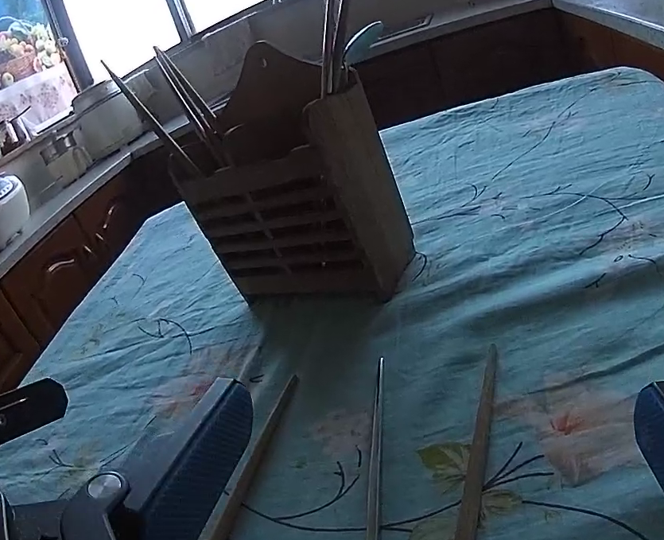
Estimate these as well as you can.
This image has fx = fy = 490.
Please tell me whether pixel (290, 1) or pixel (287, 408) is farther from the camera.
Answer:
pixel (290, 1)
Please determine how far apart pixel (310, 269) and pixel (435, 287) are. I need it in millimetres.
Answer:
89
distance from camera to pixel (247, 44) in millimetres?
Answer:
1807
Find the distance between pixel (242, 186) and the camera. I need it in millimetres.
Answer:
327
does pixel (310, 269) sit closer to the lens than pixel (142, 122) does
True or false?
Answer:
True.
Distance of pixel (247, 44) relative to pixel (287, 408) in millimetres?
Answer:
1841
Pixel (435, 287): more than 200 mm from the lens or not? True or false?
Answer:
True.
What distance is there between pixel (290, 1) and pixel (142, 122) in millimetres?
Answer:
820
